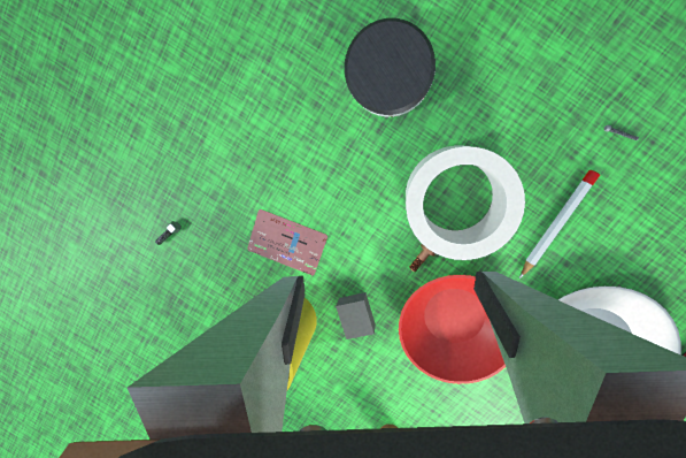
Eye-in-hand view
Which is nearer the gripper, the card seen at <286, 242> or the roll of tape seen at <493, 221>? the roll of tape
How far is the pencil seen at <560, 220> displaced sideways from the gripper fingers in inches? 7.8 inches right
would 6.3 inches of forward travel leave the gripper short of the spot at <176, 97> yep
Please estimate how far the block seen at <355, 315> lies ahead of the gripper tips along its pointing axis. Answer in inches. about 8.0 inches
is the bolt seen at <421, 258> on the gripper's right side yep
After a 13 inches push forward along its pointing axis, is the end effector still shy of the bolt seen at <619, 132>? nope
